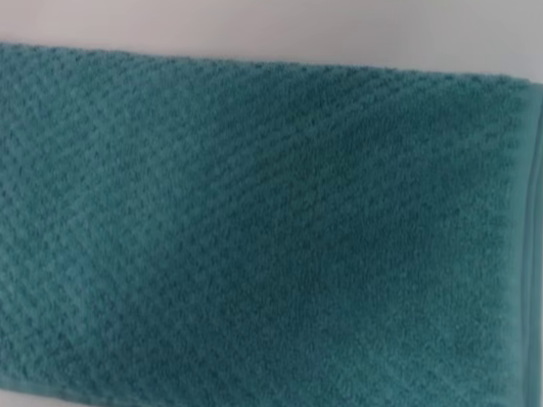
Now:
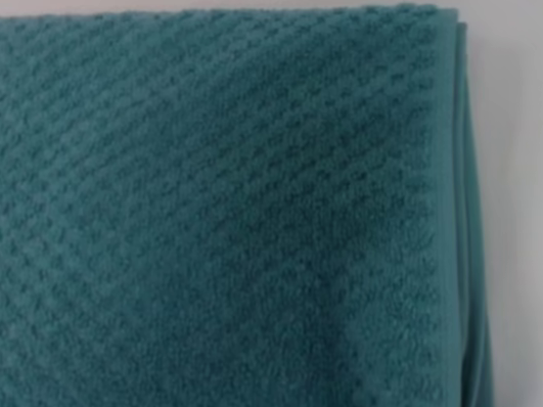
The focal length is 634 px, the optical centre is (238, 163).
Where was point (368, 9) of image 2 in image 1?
[473, 78]
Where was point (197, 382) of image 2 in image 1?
[322, 348]
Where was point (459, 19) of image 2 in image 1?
out of view
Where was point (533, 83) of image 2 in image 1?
out of view
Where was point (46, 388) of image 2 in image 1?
[215, 339]
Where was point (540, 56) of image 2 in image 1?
out of view
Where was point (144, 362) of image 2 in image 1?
[284, 329]
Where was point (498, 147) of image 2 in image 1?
out of view
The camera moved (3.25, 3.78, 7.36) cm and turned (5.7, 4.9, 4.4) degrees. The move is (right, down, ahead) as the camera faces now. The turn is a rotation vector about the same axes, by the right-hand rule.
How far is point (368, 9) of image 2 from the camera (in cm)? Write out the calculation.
Same point in image 1: (473, 78)
Lens distortion: small
Without the rotation = (473, 78) rotated by (-5.7, -4.9, -4.4) degrees = (407, 128)
Disparity in y = 128 - 9 = 119 px
Pixels from centre = 128 - 163 = -35 px
Depth = (focal length * move down - pixels from centre * move ahead) / disparity = (634 * 3.78 - (-35) * 7.36) / 119 = (2396.52 - (-257.6)) / 119 = 2654.12 / 119 = 22.3 cm
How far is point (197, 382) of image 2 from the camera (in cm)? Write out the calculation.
Same point in image 1: (322, 348)
Lens distortion: small
Without the rotation = (322, 348) rotated by (-5.7, -4.9, -4.4) degrees = (286, 412)
Disparity in x = 286 - 197 = 89 px
Pixels from centre = 286 - 238 = 48 px
Depth = (focal length * move right - pixels from centre * move ahead) / disparity = (634 * 3.25 - 48 * 7.36) / 89 = (2060.5 - 353.28) / 89 = 1707.22 / 89 = 19.2 cm
